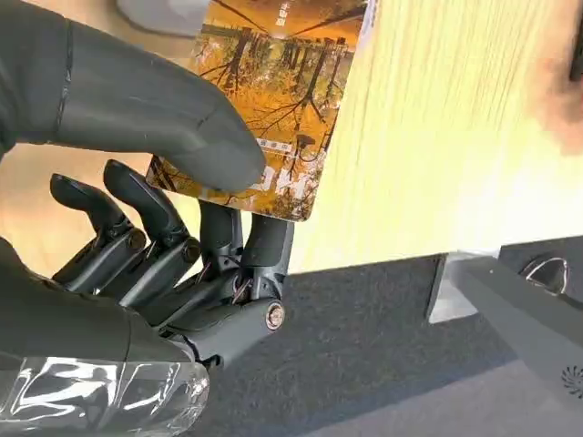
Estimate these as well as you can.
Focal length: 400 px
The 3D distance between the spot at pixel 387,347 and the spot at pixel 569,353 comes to 0.586 meters.
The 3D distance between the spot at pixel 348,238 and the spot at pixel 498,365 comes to 2.168 meters.
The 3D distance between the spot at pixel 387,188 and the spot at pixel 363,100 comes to 0.063 meters.
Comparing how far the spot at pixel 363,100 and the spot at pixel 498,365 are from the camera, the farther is the spot at pixel 498,365.
